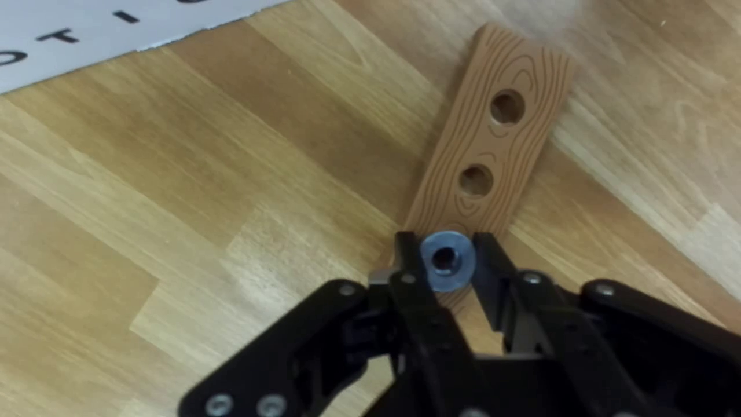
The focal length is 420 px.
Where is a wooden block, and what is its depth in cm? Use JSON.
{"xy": [491, 145], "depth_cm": 17.1}
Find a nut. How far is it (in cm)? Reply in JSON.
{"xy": [457, 280], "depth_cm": 17.1}
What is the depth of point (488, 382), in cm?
8.7
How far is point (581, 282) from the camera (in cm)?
18.9
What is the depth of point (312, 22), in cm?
16.4
